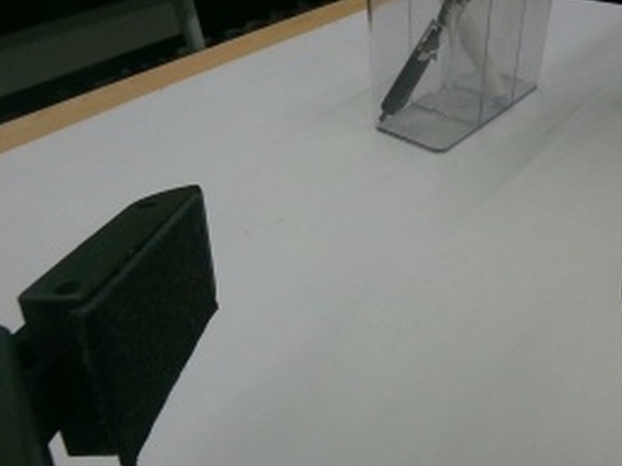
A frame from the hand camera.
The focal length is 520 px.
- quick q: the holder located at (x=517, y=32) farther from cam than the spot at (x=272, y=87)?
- no
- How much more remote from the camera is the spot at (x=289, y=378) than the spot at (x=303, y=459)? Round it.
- 1 in
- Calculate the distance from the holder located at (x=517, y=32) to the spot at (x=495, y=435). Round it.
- 10 in
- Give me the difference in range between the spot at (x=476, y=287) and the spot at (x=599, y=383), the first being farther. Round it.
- 2 in
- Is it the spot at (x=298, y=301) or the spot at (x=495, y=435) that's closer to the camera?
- the spot at (x=495, y=435)
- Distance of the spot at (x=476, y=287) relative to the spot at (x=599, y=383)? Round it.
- 3 in
